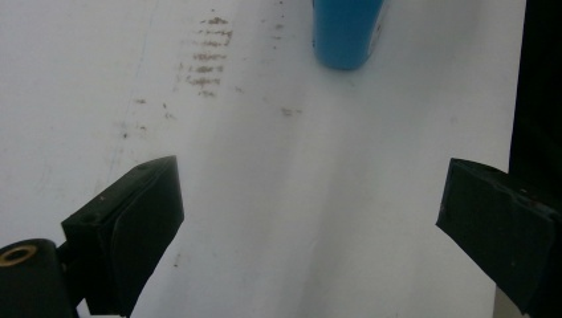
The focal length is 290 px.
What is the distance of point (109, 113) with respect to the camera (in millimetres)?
247

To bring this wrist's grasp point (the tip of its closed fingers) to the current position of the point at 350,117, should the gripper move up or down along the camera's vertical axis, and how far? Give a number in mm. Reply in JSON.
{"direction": "up", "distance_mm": 40}

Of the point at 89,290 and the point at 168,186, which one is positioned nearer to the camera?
the point at 89,290

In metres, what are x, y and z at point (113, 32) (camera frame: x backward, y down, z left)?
(-0.260, -0.116, 0.153)

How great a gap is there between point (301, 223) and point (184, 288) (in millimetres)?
100

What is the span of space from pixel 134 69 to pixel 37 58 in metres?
0.101

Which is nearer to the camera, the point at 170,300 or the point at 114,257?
the point at 114,257

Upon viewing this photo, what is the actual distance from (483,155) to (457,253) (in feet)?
0.235

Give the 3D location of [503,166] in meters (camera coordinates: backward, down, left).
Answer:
(-0.201, 0.005, -0.156)

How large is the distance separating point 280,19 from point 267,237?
0.178 metres

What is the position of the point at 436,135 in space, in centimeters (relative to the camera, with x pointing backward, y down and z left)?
(-21.0, -1.7, -11.4)

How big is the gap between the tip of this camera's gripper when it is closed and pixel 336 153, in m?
0.109

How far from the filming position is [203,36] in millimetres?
247

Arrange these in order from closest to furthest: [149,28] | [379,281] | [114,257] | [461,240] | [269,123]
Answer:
[114,257] → [461,240] → [379,281] → [269,123] → [149,28]

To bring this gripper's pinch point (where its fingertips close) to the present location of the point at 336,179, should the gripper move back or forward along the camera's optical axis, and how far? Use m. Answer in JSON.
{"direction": "forward", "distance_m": 0.100}

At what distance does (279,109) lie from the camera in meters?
0.228

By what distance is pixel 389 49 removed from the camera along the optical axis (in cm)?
22.4

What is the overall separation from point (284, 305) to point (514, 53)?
25.1 centimetres

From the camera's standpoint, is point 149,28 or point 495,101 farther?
point 149,28

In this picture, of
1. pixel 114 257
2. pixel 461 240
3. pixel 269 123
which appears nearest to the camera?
pixel 114 257

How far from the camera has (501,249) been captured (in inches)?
2.77

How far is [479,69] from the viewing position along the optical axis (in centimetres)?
21.3

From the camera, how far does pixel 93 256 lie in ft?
0.199

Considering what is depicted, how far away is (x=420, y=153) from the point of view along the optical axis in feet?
0.686

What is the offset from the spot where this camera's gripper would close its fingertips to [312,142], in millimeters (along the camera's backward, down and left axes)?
(-107, -20, -14)

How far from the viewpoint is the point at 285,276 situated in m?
0.207

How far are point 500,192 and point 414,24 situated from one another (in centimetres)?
19.9
